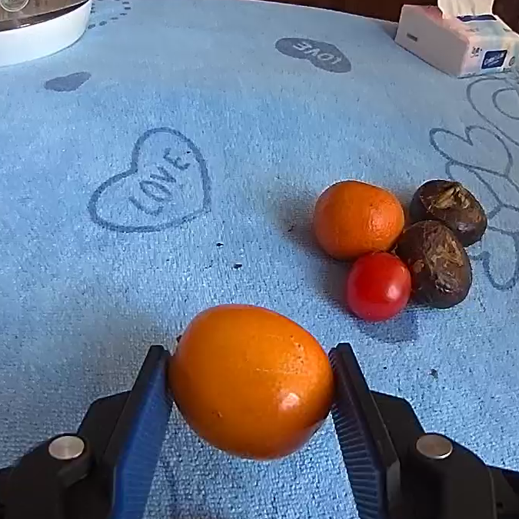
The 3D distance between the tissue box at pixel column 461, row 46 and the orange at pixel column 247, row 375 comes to 16.7 in.
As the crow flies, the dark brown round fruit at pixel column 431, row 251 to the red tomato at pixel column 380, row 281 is 1.1 in.
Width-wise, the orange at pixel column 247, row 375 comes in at 1.5 in.
